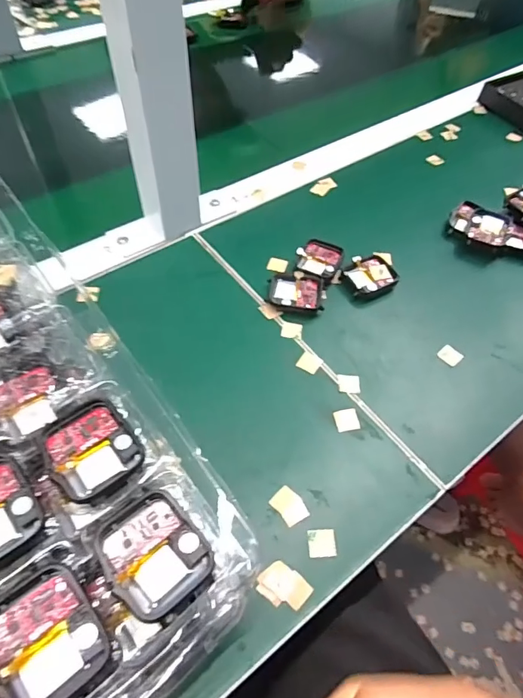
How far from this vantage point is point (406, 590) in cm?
92.2

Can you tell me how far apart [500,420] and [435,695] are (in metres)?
0.195

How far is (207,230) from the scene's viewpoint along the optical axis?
1.398 ft

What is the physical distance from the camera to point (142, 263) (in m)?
0.399

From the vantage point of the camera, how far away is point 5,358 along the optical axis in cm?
23.7

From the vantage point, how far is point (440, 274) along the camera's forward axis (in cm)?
41.1

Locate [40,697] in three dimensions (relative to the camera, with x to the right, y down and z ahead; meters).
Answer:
(-0.078, 0.123, 0.159)

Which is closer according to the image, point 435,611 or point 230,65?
point 435,611

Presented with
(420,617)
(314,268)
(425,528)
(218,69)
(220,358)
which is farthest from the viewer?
(218,69)

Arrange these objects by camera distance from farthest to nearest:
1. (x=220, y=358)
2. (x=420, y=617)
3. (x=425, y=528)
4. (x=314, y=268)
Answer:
(x=425, y=528) → (x=420, y=617) → (x=314, y=268) → (x=220, y=358)

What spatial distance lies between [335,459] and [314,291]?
0.466 ft

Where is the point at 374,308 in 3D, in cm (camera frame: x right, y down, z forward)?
(9.5, -3.5, 38.2)

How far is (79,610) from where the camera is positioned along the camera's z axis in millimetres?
174

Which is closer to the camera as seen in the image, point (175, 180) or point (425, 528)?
point (175, 180)

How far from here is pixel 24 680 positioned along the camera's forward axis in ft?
0.529

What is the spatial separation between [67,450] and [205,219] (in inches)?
11.02

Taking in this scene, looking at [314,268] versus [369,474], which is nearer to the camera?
[369,474]

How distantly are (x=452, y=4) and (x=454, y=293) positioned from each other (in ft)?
3.932

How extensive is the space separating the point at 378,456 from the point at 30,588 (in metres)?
0.212

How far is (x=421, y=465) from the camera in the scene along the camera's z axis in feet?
0.985

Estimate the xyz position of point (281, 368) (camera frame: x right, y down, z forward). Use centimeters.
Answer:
(1.5, 1.5, 33.9)

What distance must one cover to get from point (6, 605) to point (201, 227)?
1.090 feet

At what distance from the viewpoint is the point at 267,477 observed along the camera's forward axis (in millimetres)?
292
